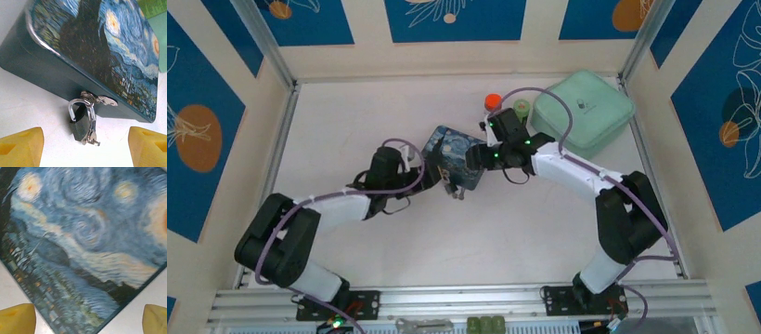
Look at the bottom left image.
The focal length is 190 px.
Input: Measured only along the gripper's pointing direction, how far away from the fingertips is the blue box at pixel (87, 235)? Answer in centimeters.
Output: 5.0
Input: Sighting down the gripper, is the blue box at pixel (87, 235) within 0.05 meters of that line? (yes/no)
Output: yes
